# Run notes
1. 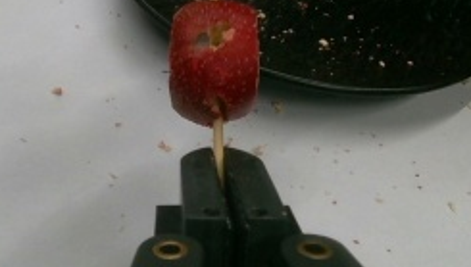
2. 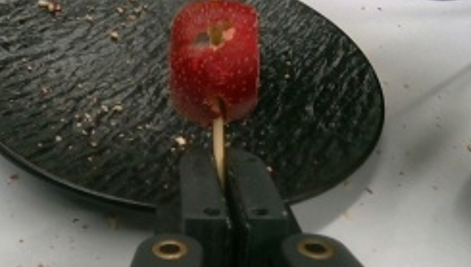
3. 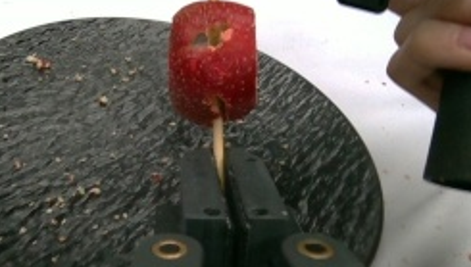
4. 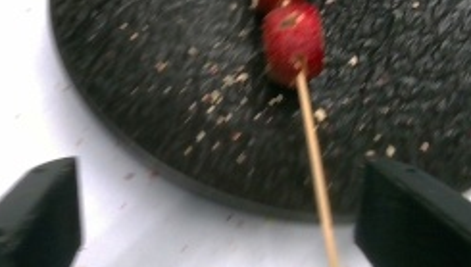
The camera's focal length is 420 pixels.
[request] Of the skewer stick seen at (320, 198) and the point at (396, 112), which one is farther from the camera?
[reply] point at (396, 112)
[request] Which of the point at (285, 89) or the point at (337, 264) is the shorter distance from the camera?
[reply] point at (337, 264)
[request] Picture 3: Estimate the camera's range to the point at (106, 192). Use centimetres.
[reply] 17.1
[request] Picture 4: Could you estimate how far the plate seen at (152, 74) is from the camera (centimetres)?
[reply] 16.5
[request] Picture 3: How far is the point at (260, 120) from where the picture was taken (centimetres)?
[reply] 24.0
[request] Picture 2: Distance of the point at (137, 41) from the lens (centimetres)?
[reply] 23.5
